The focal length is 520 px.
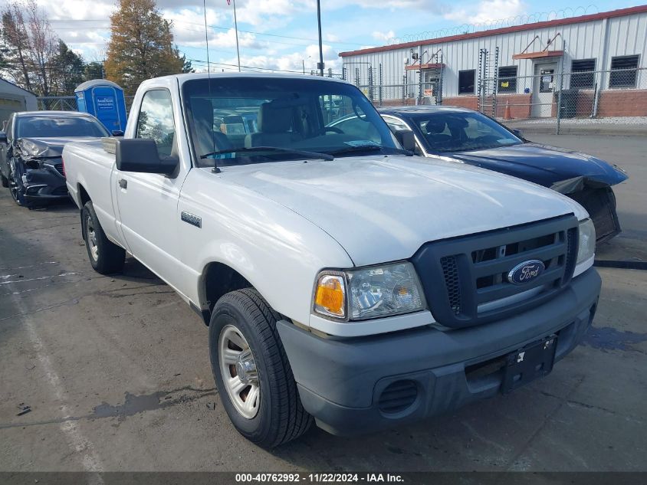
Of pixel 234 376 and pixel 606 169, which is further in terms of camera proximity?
pixel 606 169

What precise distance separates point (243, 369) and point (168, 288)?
2836 millimetres

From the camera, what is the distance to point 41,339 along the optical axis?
4233 millimetres

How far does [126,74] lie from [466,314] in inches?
1592

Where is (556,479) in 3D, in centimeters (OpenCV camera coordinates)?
(113, 115, 255)

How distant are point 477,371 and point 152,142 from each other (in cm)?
222

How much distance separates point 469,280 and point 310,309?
0.70 meters

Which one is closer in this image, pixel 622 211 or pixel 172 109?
pixel 172 109

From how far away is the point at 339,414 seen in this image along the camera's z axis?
2182mm

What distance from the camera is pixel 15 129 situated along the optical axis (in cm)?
1003

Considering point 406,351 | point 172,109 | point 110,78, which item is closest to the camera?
point 406,351

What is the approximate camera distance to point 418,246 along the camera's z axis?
223 cm

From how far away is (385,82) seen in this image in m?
33.5

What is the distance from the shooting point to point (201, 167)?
3.26 m

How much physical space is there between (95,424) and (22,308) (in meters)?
2.38

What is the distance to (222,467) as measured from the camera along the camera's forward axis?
2.69m

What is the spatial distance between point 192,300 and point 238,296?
0.79 meters

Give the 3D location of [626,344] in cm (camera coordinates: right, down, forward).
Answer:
(226, 76, 391)

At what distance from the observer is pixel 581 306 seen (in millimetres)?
2761

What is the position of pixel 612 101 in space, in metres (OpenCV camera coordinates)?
(13.63, -6.66, 24.78)

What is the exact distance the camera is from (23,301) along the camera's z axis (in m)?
5.08

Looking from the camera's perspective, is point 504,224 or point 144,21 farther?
point 144,21

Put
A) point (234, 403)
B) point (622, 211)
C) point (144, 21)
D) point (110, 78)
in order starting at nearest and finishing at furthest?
point (234, 403) < point (622, 211) < point (144, 21) < point (110, 78)
